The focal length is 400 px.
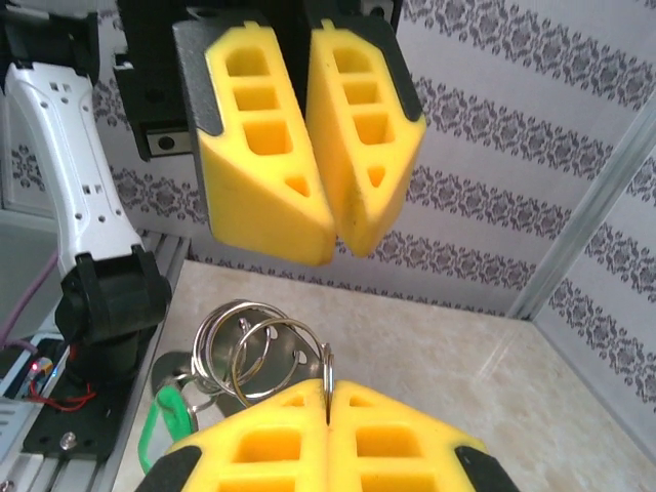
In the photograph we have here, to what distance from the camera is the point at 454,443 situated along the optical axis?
64mm

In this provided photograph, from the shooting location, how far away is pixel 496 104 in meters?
0.67

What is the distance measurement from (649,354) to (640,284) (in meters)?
0.12

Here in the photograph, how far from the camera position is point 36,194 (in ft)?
2.07

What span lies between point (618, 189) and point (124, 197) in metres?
0.89

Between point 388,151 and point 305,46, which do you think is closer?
point 388,151

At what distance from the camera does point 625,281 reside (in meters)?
0.72

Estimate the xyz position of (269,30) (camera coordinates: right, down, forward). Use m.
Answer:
(-0.016, -0.061, 0.111)

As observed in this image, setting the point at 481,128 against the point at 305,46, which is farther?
the point at 481,128

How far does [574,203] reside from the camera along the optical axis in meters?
0.79

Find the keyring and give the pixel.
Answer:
(257,354)

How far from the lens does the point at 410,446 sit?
70mm

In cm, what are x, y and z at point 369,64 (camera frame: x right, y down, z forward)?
(1.2, -5.3, 11.5)

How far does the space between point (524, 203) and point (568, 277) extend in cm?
19.8

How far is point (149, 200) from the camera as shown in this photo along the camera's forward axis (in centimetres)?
66.9

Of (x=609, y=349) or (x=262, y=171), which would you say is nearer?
(x=262, y=171)

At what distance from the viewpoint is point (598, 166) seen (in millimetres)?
754

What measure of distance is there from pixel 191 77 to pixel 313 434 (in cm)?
8.5
